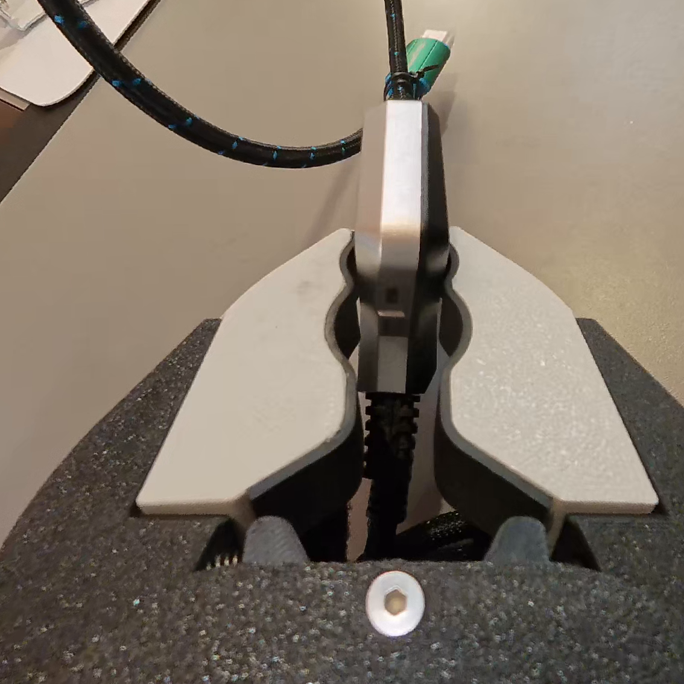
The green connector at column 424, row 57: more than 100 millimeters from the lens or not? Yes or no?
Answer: Yes.
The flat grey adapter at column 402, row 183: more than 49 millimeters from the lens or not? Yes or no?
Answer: Yes.
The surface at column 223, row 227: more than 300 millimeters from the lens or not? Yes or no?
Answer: No.
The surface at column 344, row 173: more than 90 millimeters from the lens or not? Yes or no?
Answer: Yes.
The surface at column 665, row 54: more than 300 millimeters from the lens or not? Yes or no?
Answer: No.
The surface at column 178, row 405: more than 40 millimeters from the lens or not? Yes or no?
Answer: Yes.
